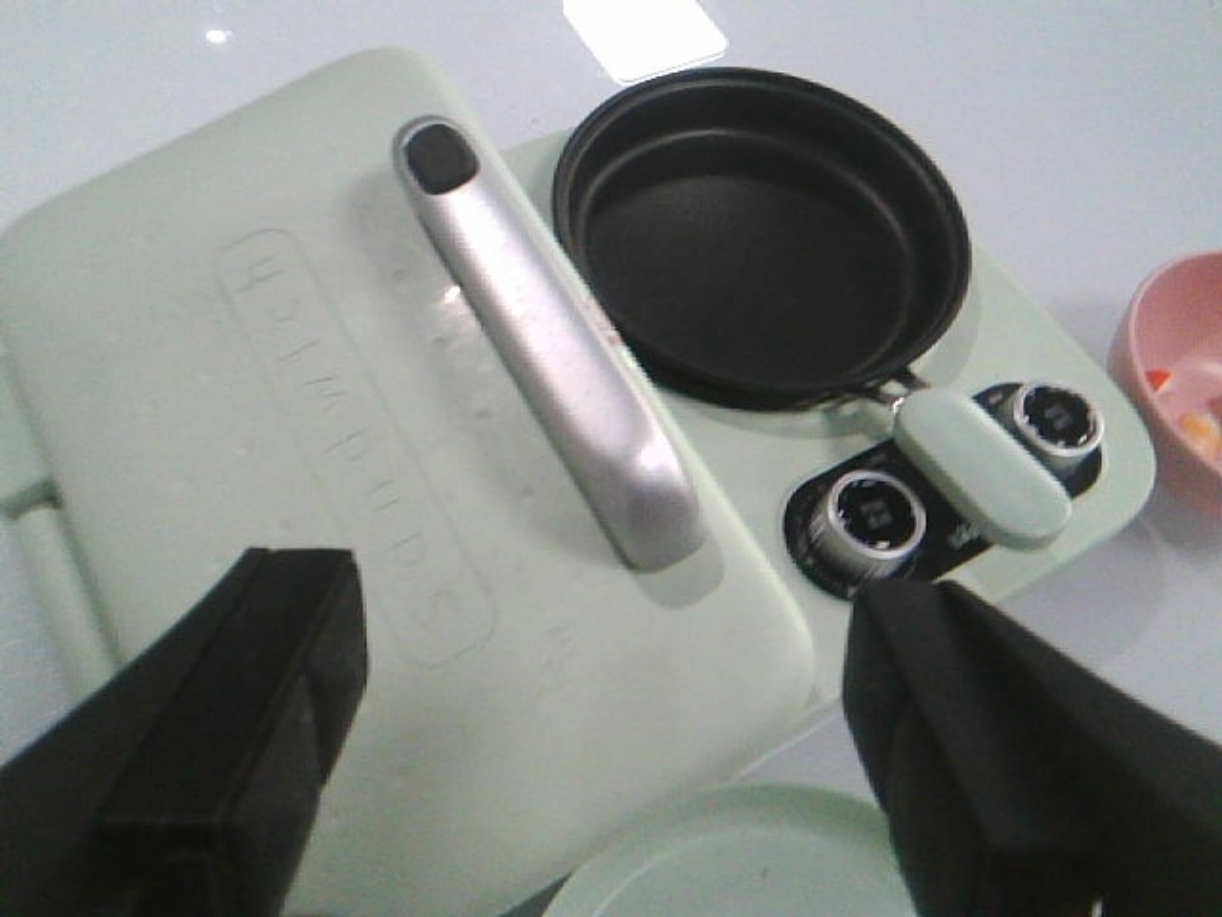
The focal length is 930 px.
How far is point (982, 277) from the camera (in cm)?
39.4
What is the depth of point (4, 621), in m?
0.343
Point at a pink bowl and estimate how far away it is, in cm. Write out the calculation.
Position in the image: (1165, 362)
Opposite edges: (1165, 264), (1165, 484)
Size in the image = 484 - 264 = 220 px
True size ≈ 9.8 cm
Depth = focal length * true size / size in the image = 930 * 9.8 / 220 = 41.4 cm
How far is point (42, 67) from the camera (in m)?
0.472
